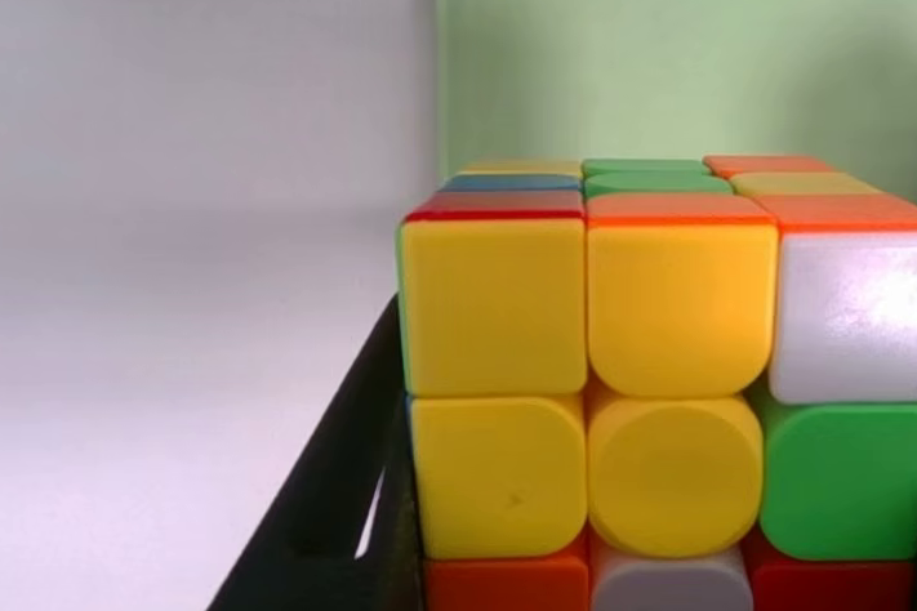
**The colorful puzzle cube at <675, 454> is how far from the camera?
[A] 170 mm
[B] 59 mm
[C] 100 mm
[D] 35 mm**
C

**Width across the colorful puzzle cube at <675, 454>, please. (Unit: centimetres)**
2.1 cm

